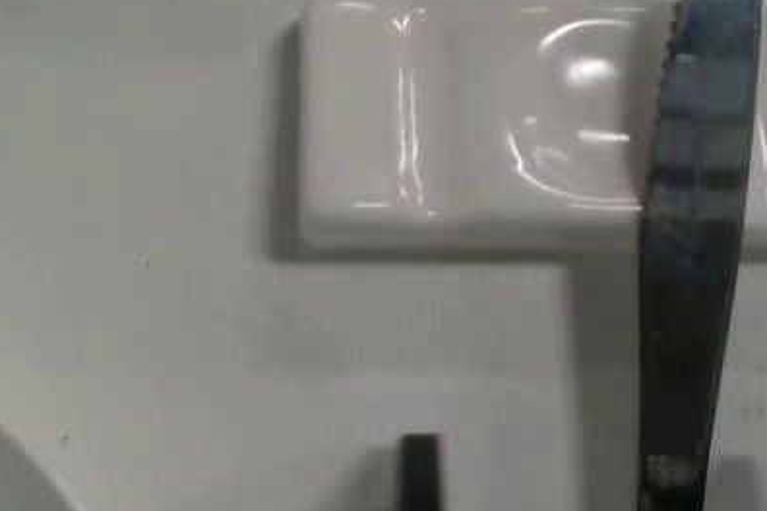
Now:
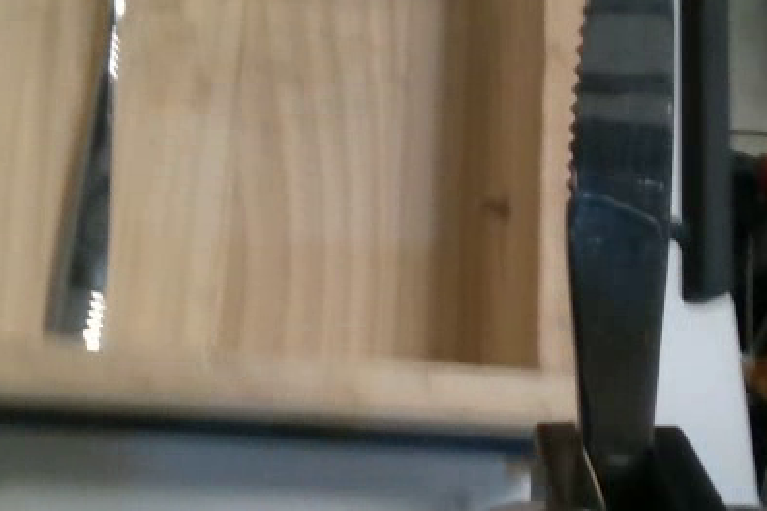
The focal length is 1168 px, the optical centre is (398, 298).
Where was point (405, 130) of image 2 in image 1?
out of view
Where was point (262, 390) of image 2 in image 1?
out of view
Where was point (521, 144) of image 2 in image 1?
out of view
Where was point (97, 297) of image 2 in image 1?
out of view
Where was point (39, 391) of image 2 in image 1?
out of view
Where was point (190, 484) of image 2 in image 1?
out of view
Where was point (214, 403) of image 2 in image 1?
out of view
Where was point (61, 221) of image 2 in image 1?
out of view
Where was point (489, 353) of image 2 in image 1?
out of view
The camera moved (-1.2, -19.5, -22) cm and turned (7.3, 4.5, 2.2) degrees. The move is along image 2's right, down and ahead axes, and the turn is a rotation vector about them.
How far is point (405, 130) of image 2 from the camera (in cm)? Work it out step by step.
Match in image 1: out of view, so can't triangulate
Estimated depth ≈ 49.0 cm
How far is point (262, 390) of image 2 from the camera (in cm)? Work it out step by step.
Match in image 1: out of view, so can't triangulate
Estimated depth ≈ 38.4 cm
